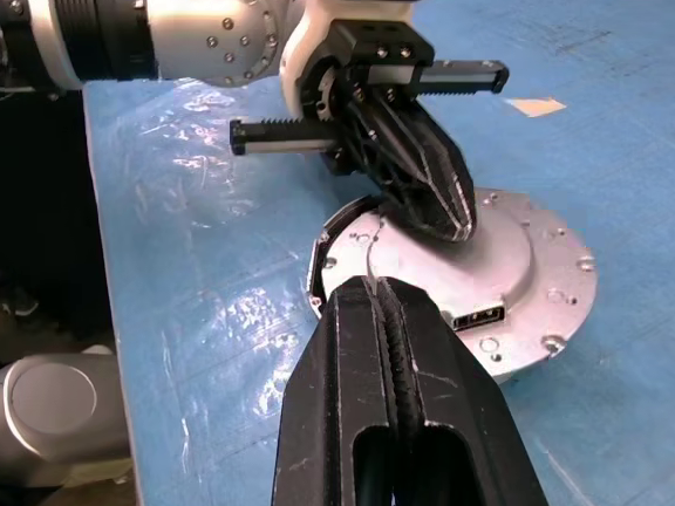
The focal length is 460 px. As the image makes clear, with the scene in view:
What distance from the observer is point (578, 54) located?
35.3cm

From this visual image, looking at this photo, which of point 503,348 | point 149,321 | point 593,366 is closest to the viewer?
point 503,348

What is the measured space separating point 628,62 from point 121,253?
36.9cm

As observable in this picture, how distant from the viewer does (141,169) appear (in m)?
0.33

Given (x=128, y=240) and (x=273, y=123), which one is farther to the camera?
(x=128, y=240)

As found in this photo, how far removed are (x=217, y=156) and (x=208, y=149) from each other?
0.01 m

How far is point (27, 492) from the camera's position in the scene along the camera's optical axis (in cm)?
31.1

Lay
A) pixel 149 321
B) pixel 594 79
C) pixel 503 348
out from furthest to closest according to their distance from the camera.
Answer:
1. pixel 594 79
2. pixel 149 321
3. pixel 503 348

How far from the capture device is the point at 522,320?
14.7 centimetres

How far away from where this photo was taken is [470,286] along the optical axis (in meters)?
0.15

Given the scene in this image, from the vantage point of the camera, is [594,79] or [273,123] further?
[594,79]

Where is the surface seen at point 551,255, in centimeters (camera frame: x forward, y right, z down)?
(16.4, 7.4, 0.1)

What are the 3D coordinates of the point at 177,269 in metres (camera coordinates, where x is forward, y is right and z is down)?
(0.252, -0.088, 0.010)

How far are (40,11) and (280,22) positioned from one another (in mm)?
106

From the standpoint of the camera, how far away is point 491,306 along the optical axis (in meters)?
0.14

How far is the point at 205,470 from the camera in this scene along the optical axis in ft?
0.58

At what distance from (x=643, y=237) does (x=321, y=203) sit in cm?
16.5

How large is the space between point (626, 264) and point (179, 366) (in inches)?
8.30

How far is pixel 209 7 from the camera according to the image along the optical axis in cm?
21.1

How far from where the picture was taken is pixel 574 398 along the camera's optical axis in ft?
0.58

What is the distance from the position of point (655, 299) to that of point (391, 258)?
0.13 meters

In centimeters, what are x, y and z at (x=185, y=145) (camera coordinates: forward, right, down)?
(33.9, -11.3, -8.0)

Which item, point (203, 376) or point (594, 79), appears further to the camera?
point (594, 79)
